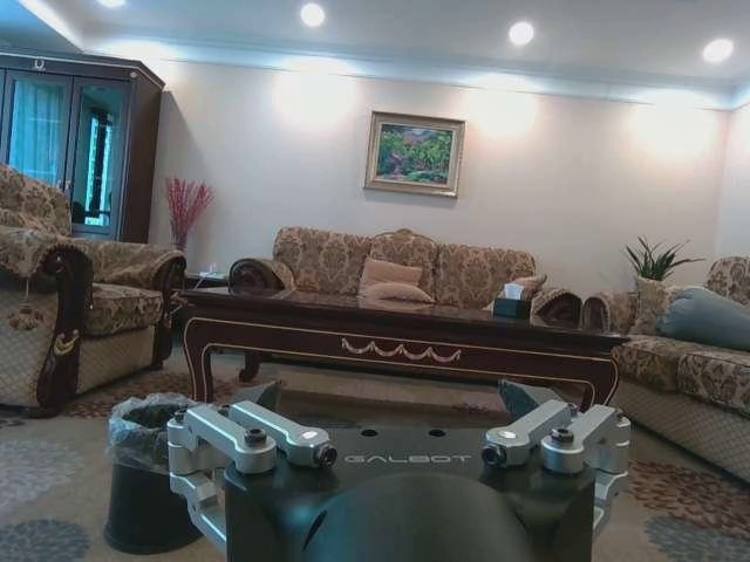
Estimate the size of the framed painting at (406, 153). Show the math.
Physical size ≈ 75.8 cm
Opposite edges: (369, 149), (459, 159)
Size in the image = √((459 - 369)² + (159 - 149)²) = 91 px
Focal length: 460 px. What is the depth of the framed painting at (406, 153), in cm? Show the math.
Distance = focal length × physical size / size in the image = 460 × 75.8 / 91 = 383.2 cm
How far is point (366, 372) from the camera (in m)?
2.847
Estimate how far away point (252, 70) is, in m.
3.892
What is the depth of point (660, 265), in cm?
349.5
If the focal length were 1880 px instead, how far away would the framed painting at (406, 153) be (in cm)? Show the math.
Distance = focal length × physical size / size in the image = 1880 × 75.8 / 91 = 1566.0 cm
